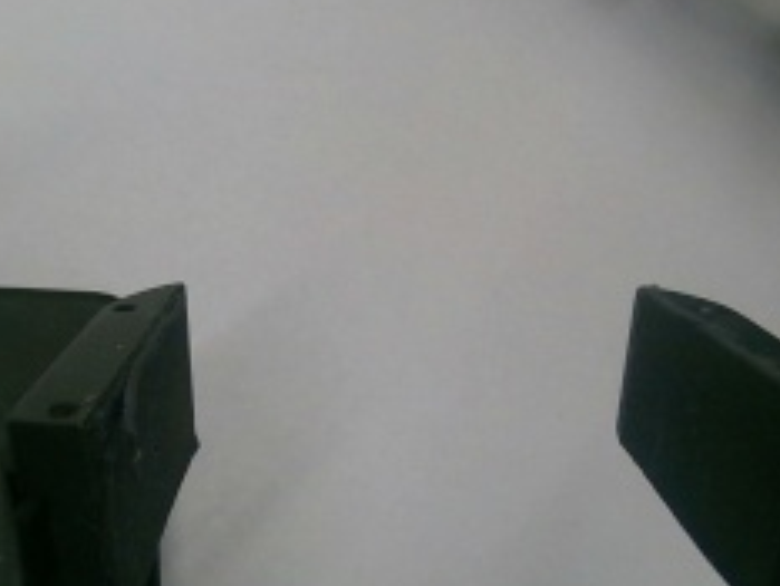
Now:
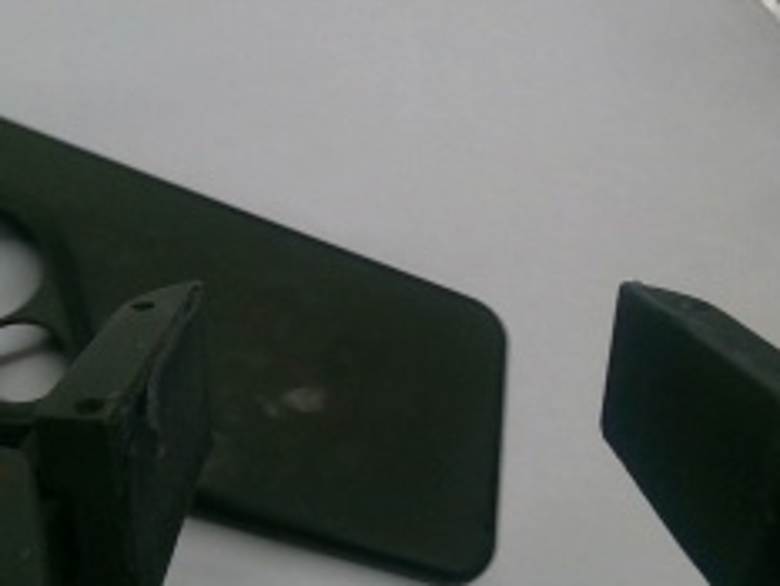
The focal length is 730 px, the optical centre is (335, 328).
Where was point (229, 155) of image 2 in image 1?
out of view
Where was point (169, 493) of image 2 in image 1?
on the gripper
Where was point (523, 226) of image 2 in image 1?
[184, 180]
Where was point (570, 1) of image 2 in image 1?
out of view
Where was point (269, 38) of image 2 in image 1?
out of view
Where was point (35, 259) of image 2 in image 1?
out of view
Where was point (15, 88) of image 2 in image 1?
out of view
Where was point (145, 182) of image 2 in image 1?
out of view
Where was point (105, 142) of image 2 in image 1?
out of view
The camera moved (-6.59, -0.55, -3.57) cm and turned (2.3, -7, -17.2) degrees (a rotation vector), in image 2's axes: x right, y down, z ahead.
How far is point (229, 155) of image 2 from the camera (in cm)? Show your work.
Same point in image 1: out of view, so can't triangulate
Estimated depth ≈ 20.6 cm
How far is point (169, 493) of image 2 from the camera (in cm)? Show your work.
Same point in image 1: it moves with the camera, so can't triangulate
Estimated depth ≈ 8.7 cm
